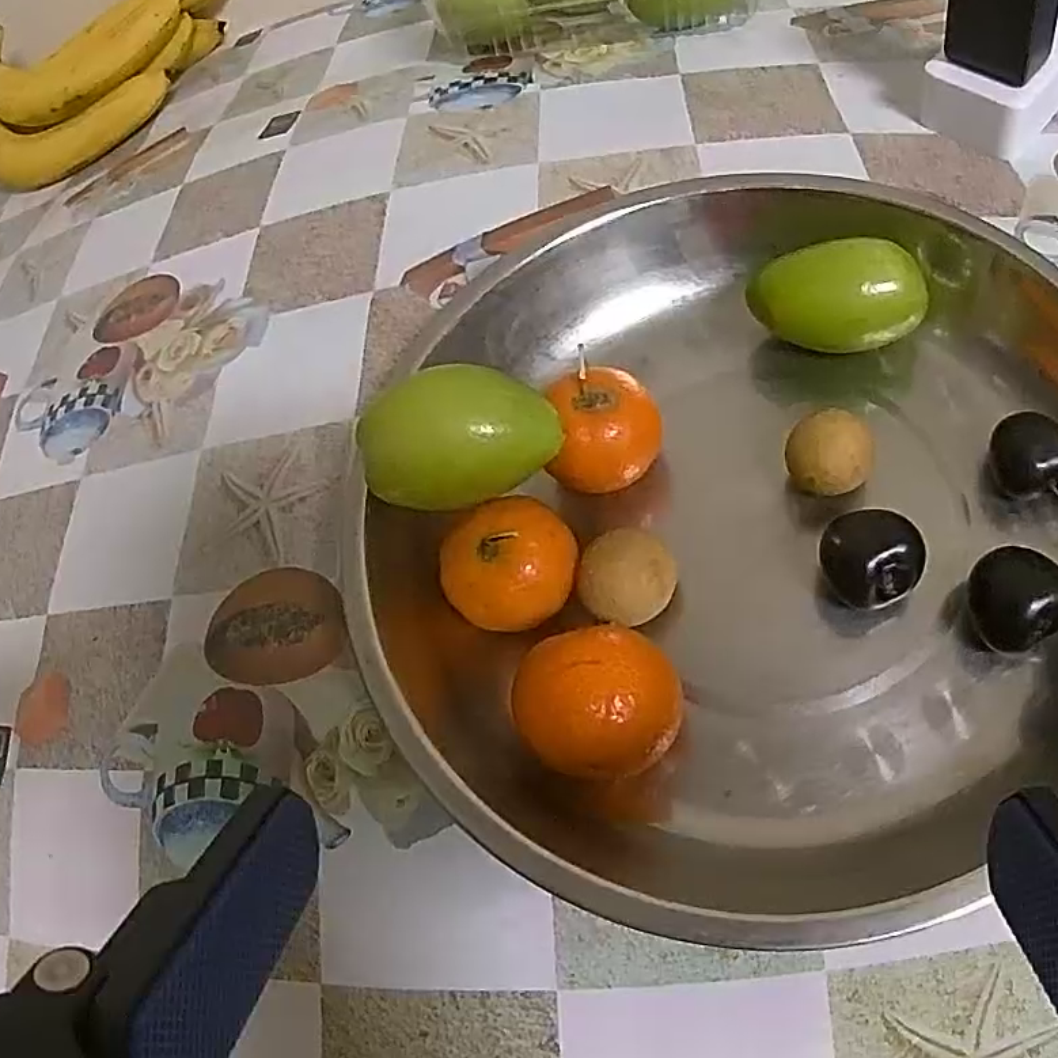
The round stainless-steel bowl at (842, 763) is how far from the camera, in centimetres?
20.5 centimetres.
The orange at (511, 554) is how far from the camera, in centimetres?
21.2 centimetres.
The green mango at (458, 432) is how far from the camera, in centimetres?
20.3 centimetres.
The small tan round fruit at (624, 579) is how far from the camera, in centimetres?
21.3 centimetres.
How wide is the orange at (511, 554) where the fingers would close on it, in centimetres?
I'd estimate 3.6 centimetres.
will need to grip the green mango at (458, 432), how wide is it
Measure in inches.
Somewhere near 2.0 inches.
